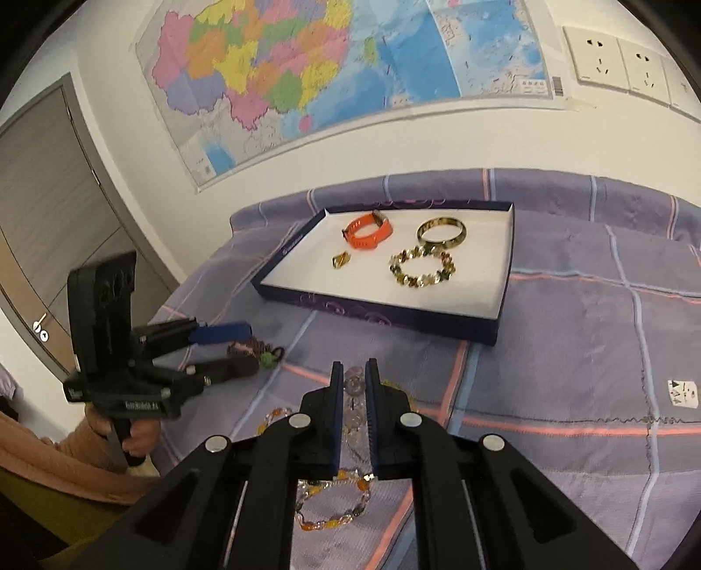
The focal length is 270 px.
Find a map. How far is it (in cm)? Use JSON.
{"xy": [302, 80], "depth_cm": 33.4}
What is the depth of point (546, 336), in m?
0.172
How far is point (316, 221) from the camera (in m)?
0.421
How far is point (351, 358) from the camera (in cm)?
23.2
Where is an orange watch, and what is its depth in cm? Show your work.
Pixel: (368, 242)
Opposite edges: (350, 245), (386, 216)
Size in the image = √((386 - 350)² + (245 - 216)²) = 46 px
Real size ≈ 6.2 cm
Distance = focal length · real size / size in the image = 270 · 6.2 / 46 = 36.4 cm
